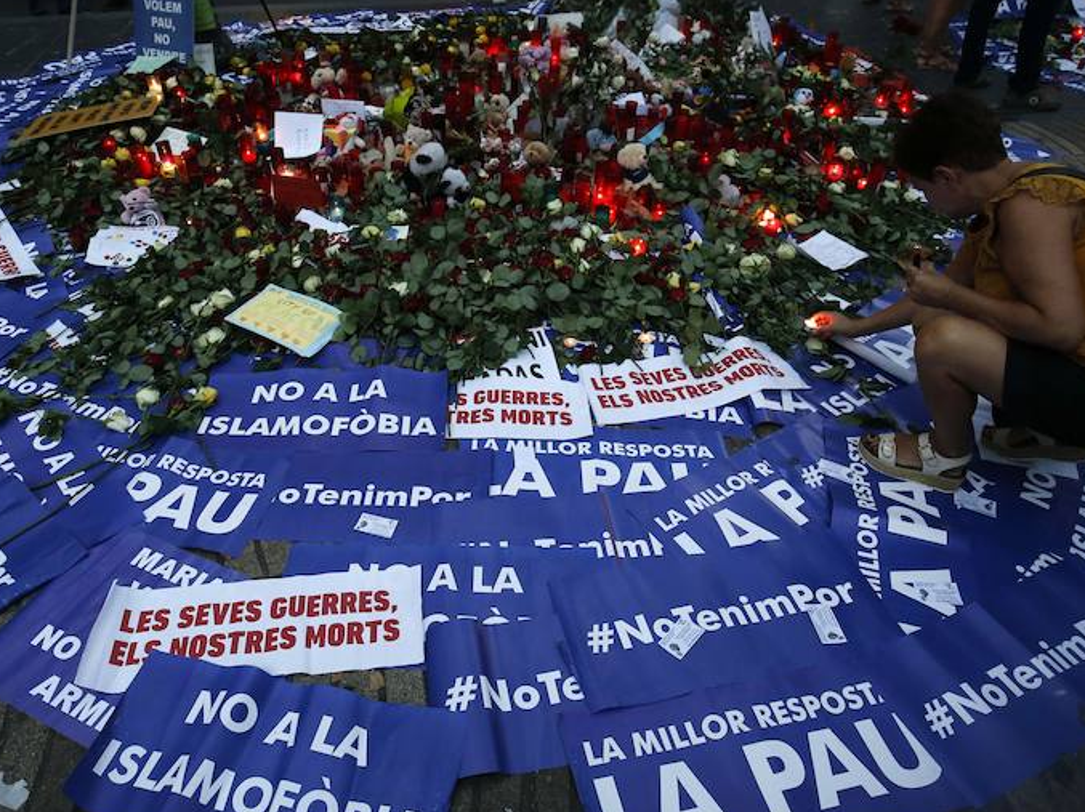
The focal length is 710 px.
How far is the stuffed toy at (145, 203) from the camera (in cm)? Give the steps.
Opposite edges: (120, 216), (163, 216)
True size ~ 23.7 cm
Size in the image = 163 - 120 = 43 px
Distance = focal length * true size / size in the image = 710 * 23.7 / 43 = 391.3 cm
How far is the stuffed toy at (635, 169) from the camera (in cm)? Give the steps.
Opposite edges: (627, 142), (642, 188)
True size ~ 27.4 cm
Size in the image = sqrt((642 - 627)**2 + (188 - 142)**2) = 48 px
Distance = focal length * true size / size in the image = 710 * 27.4 / 48 = 405.3 cm
